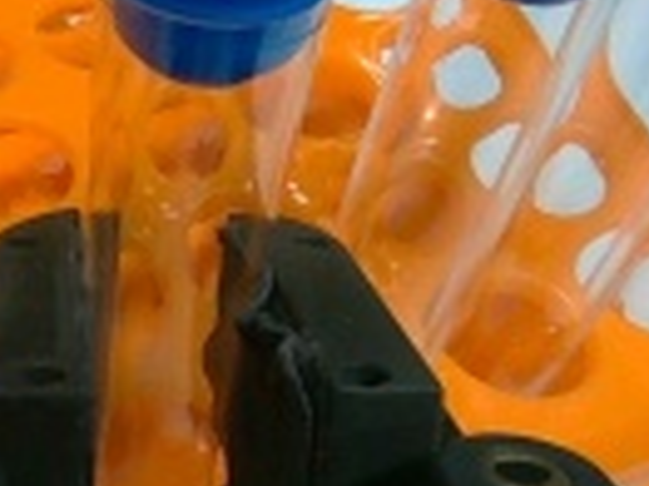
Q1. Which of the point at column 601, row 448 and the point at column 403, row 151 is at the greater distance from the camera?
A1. the point at column 601, row 448

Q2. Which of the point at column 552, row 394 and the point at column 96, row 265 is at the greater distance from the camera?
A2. the point at column 552, row 394

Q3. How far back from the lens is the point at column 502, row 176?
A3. about 8.7 centimetres

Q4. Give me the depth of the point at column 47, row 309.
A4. about 8.1 centimetres

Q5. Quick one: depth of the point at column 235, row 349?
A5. about 8.0 centimetres

